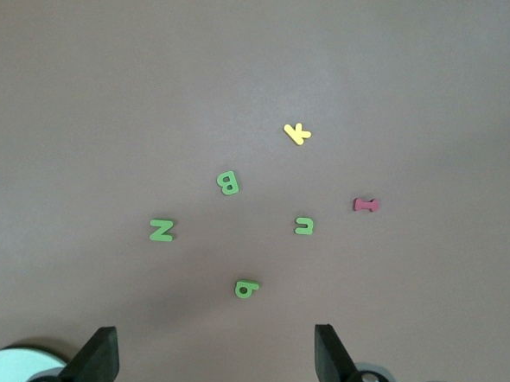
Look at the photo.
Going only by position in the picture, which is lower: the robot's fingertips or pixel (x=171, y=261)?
The robot's fingertips.
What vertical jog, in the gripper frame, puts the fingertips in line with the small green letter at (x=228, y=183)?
Up 6.0 cm.
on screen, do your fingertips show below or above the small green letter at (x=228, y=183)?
Below.
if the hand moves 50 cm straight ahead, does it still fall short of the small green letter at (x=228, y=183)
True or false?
False.
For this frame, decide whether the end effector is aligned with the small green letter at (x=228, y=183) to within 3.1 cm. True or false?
False.
